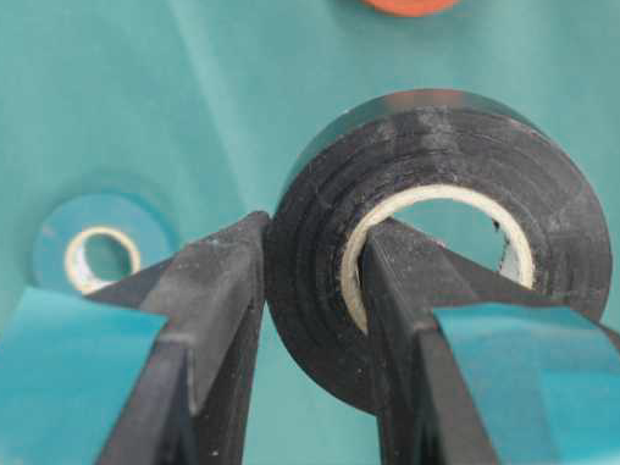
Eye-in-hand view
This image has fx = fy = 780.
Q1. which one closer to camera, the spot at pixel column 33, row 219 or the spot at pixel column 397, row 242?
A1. The spot at pixel column 397, row 242

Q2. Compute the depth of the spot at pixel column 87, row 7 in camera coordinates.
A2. 395 mm

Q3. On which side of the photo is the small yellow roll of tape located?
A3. The small roll, on the left, is blue, not yellow.

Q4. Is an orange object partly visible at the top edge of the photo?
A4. Yes, part of an orange object is visible at the top edge.

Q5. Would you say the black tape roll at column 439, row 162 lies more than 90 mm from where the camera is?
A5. Yes

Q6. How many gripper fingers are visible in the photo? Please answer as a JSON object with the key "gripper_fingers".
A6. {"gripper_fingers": 2}

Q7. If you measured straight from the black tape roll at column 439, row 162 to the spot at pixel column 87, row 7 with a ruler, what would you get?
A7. 311 mm

